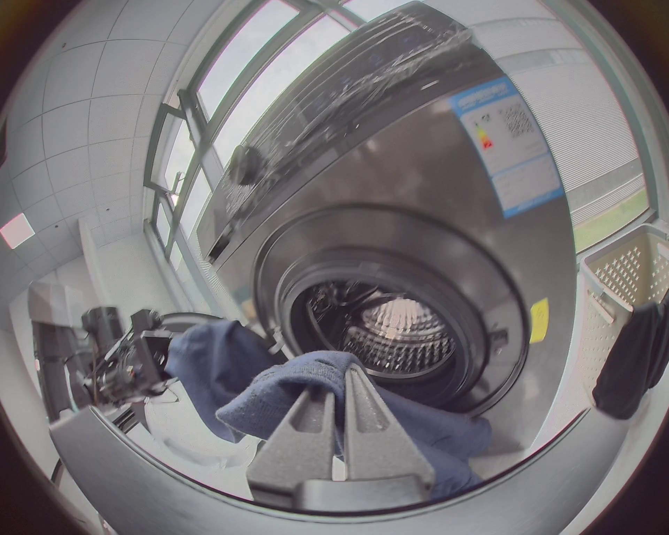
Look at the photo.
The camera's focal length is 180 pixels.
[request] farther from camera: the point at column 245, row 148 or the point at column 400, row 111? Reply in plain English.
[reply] It would be the point at column 245, row 148.
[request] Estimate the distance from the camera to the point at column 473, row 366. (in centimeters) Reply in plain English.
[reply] Looks like 18.2 centimetres.
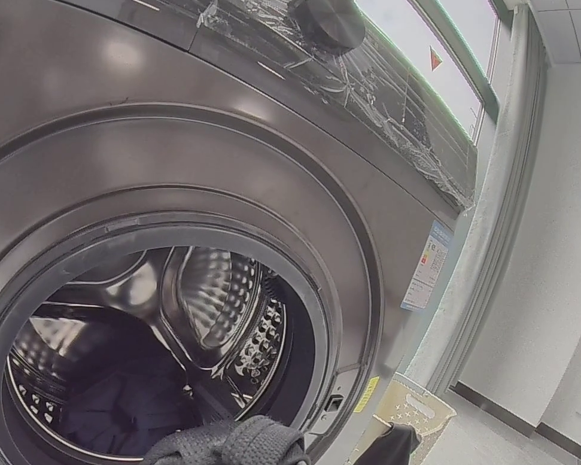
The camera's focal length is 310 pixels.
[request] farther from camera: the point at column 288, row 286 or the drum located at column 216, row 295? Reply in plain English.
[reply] It would be the drum located at column 216, row 295.
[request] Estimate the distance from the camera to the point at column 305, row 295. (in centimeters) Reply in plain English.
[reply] Looks like 27.0 centimetres.
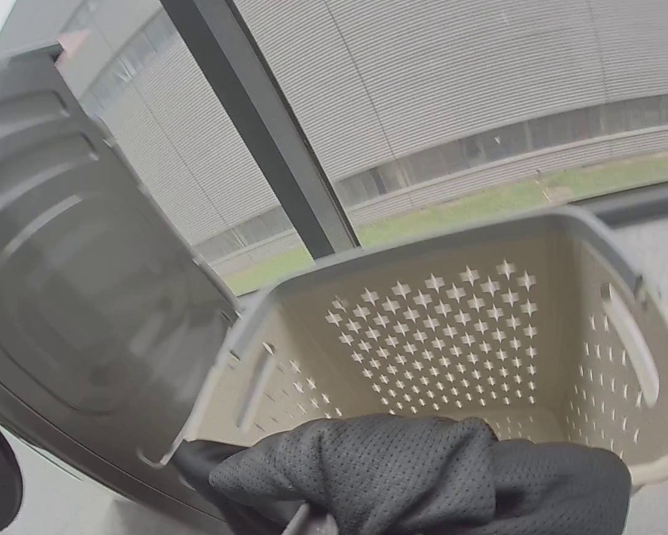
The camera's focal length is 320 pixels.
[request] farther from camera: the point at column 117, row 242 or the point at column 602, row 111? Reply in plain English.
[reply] It would be the point at column 602, row 111.
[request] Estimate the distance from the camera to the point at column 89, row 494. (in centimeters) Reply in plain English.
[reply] Looks like 72.2 centimetres.
